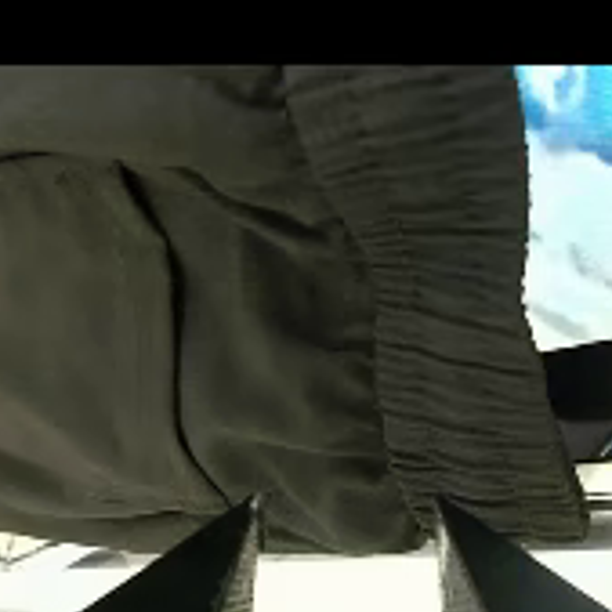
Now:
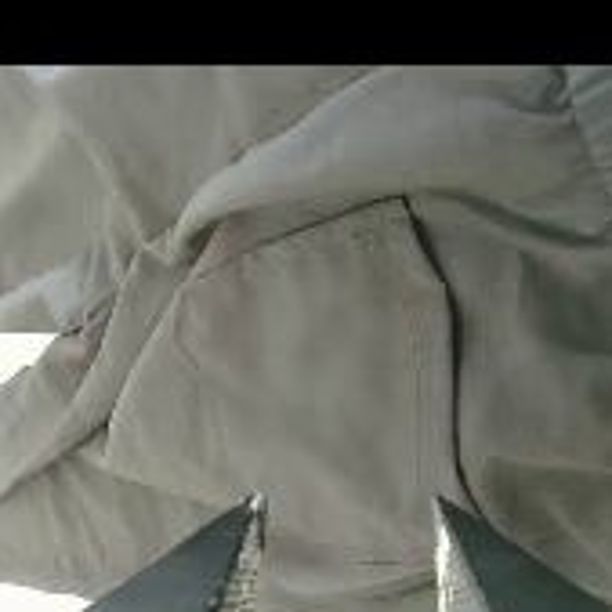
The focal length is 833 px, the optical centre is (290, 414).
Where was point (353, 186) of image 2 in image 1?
[47, 144]
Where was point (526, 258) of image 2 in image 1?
[248, 236]
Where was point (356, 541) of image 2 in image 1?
[86, 479]
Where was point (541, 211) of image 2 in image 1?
[260, 199]
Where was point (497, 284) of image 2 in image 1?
[218, 255]
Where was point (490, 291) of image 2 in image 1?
[211, 261]
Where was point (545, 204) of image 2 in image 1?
[263, 193]
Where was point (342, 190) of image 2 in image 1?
[35, 144]
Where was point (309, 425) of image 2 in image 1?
[25, 367]
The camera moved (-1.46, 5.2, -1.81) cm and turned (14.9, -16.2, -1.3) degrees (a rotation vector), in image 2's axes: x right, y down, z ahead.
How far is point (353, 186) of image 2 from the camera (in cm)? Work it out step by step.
Same point in image 1: (47, 144)
Lens distortion: small
Without the rotation = (47, 144) rotated by (-14.9, 16.2, 1.3) degrees = (299, 374)
Disparity in y = 374 - 186 = 188 px
Pixels from centre = 374 - 414 = -40 px
Depth = (focal length · move down - pixels from centre · move ahead) / disparity = (833 · 5.2 - (-40) · (-1.81)) / 188 = (4331.6 - 72.4) / 188 = 4259.2 / 188 = 22.7 cm
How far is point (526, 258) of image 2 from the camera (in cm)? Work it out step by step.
Same point in image 1: (248, 236)
Lens distortion: small
Without the rotation = (248, 236) rotated by (-14.9, 16.2, 1.3) degrees = (488, 457)
Disparity in y = 457 - 258 = 199 px
Pixels from centre = 457 - 414 = 43 px
Depth = (focal length · move down - pixels from centre · move ahead) / disparity = (833 · 5.2 - 43 · (-1.81)) / 199 = (4331.6 - (-77.83)) / 199 = 4409.43 / 199 = 22.2 cm
